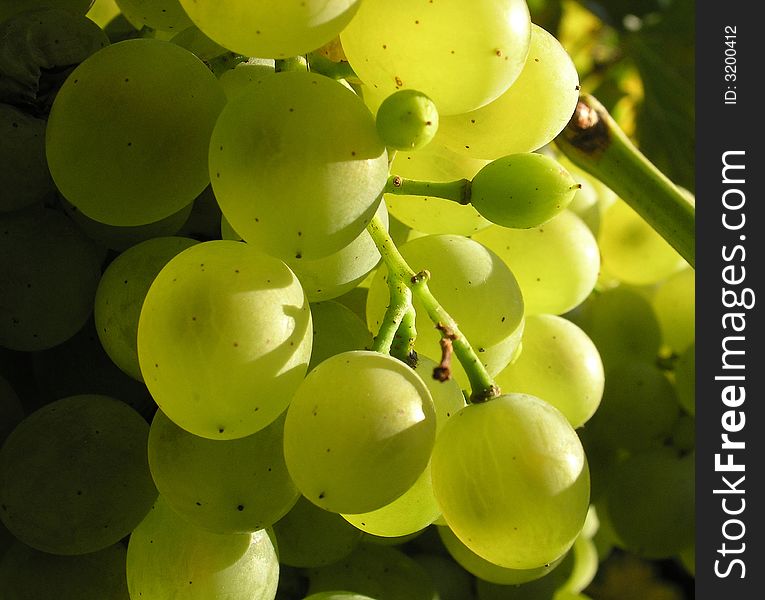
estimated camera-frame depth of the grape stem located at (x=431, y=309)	130 mm.
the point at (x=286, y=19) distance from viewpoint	120 mm.
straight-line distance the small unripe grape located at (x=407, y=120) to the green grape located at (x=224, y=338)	27 mm.
